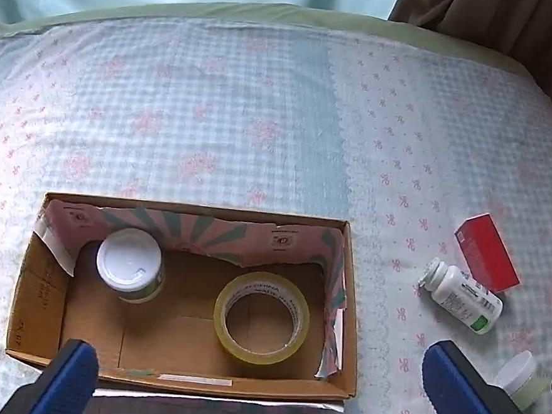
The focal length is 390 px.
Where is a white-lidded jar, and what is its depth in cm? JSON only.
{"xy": [129, 262], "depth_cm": 37.3}
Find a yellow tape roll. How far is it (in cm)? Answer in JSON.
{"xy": [262, 318], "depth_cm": 40.8}
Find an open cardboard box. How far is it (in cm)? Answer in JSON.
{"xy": [34, 302], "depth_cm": 33.2}
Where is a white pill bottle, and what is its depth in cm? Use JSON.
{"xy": [461, 296], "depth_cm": 38.4}
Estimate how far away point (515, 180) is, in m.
0.50
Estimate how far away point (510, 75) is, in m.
0.62
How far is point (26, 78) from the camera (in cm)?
56.2
